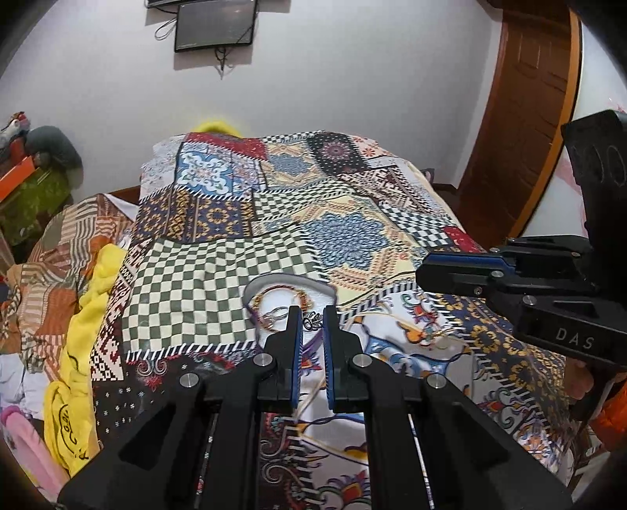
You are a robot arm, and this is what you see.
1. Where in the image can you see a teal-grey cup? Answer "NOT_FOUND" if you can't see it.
NOT_FOUND
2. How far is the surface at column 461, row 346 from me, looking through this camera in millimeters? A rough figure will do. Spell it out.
two hundred millimetres
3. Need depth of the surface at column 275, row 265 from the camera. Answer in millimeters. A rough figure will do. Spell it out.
three hundred eleven millimetres
